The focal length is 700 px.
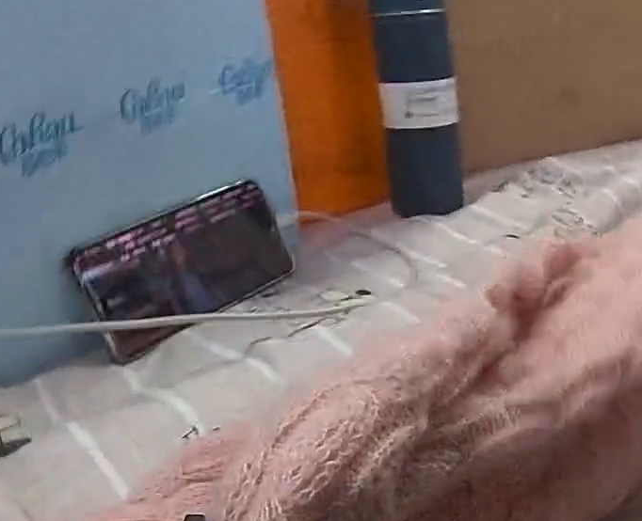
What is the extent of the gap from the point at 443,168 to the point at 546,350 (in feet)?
1.382

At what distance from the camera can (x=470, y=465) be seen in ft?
0.461

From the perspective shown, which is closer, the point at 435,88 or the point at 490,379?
the point at 490,379

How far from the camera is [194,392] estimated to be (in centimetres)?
32.4

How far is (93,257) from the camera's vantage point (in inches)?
15.31

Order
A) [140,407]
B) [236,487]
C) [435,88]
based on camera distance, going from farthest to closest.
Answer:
1. [435,88]
2. [140,407]
3. [236,487]

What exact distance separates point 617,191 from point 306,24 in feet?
0.937

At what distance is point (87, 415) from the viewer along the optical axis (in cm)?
32.0

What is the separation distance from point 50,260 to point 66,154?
0.202 feet

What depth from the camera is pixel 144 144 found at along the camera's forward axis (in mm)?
421

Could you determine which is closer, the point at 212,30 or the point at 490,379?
the point at 490,379

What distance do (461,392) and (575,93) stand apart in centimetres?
70.5

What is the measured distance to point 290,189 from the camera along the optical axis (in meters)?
0.529

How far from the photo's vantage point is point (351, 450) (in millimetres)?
121

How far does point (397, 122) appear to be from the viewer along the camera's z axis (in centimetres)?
56.6

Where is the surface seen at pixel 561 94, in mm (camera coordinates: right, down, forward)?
(273, -193, 753)

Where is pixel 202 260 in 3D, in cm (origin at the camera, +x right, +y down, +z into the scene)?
(-7.4, -0.1, 44.1)

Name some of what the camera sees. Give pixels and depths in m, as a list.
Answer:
- pink sweater [487,400]: 0.150 m
